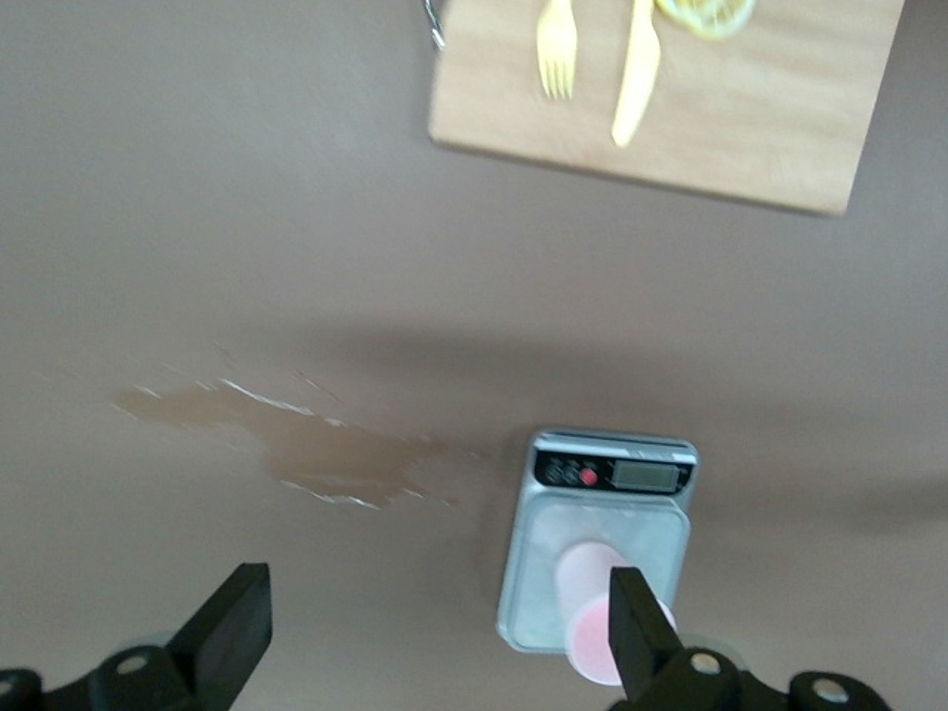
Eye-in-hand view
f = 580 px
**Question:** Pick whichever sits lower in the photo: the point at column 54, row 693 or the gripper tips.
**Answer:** the point at column 54, row 693

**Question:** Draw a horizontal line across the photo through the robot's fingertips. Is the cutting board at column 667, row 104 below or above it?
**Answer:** above

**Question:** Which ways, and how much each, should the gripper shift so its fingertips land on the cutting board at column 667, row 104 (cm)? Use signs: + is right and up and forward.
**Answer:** [14.6, 22.6, 26.9]

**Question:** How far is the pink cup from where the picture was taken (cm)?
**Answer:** 39.6

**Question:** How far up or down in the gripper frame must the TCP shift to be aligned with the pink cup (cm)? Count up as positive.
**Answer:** -13.6

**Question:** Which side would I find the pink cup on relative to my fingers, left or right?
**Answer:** right

